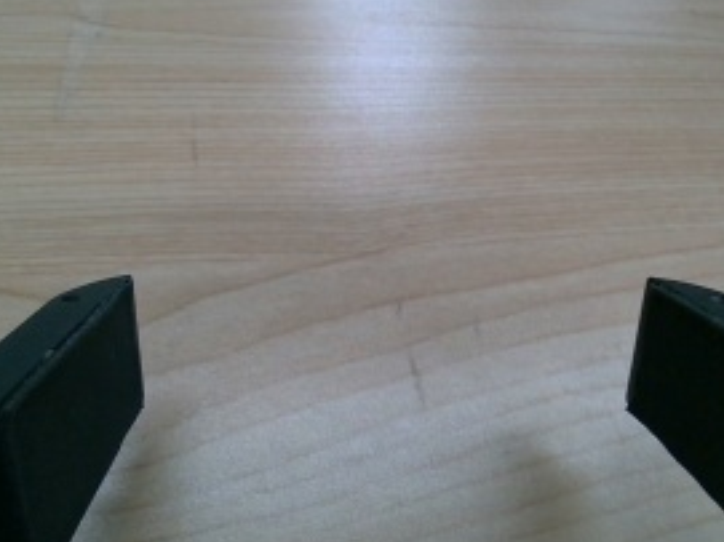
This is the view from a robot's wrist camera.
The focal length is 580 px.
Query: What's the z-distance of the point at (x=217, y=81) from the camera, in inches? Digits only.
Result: 6.4
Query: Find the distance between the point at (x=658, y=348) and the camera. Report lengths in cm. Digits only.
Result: 9.1
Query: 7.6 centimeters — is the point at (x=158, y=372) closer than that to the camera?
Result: no
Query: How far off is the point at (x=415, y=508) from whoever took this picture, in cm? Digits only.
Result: 10.4
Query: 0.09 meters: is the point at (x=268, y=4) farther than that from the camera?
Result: yes
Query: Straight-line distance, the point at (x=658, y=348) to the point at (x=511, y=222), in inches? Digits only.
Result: 2.3
